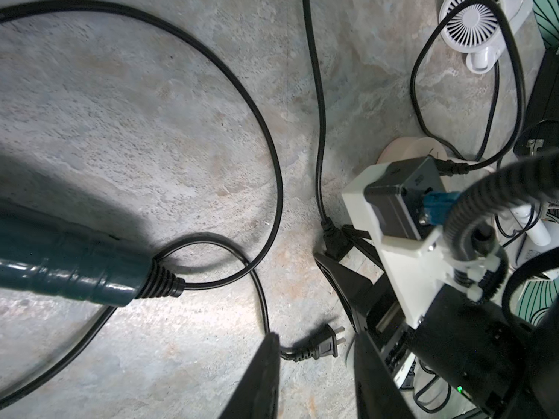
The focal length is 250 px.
fingertips → the black plug at (337,242):
15 centimetres.
